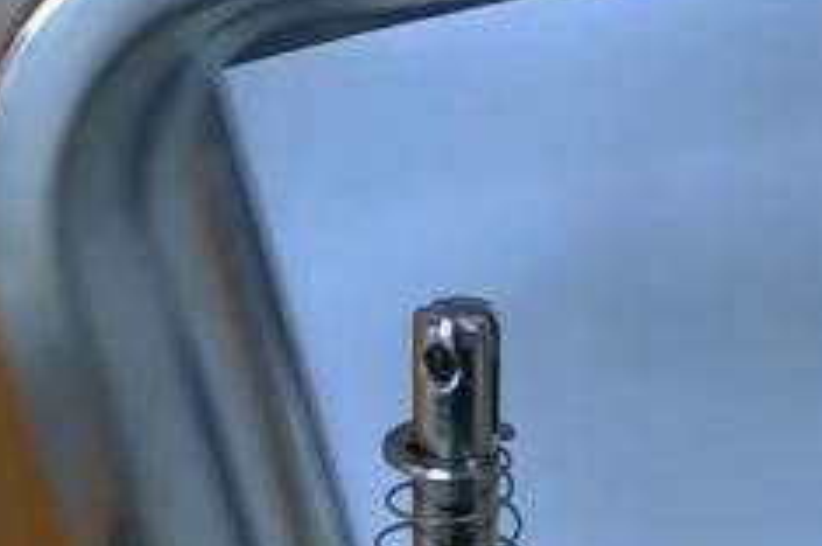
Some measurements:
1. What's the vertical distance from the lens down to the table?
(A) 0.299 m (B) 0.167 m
B
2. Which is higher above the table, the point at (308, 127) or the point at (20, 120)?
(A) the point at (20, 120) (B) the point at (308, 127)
A
